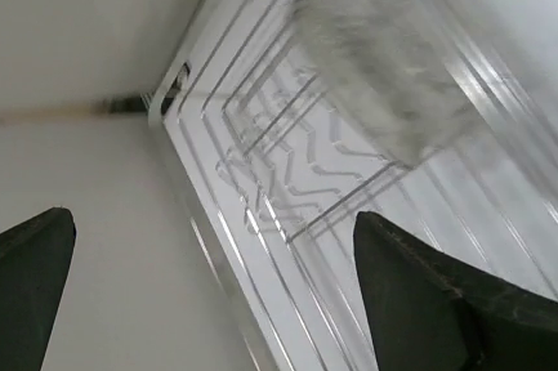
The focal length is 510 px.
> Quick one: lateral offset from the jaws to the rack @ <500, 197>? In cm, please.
20.4 centimeters to the right
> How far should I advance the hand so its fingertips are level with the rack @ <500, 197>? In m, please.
0.135 meters
